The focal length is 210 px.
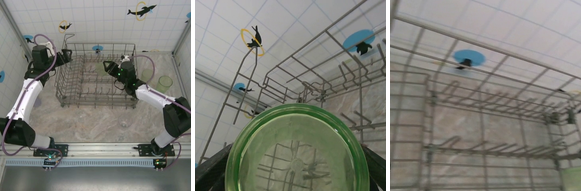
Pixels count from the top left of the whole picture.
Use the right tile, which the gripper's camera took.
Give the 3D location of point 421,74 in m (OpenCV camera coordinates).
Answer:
(-0.147, -0.048, 0.490)

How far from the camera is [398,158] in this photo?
0.383m

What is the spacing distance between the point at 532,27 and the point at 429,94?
0.288 m

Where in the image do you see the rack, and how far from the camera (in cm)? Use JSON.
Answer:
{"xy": [478, 109], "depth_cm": 52.8}

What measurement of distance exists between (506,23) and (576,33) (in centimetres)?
19.6

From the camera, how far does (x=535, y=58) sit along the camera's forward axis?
1.983ft

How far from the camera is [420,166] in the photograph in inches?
15.33

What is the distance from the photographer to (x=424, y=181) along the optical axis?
0.386 m

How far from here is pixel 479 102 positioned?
538 mm

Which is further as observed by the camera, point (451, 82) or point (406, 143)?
point (451, 82)

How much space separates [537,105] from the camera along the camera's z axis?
652 millimetres

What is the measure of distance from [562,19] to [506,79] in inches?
9.47

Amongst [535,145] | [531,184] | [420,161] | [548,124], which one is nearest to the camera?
[420,161]

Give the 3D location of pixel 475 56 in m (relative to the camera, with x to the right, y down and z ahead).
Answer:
(-0.026, -0.104, 0.564)

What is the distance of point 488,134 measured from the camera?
504mm

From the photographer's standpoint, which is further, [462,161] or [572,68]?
[572,68]

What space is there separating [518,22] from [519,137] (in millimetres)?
284

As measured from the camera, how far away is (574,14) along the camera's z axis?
0.485 meters
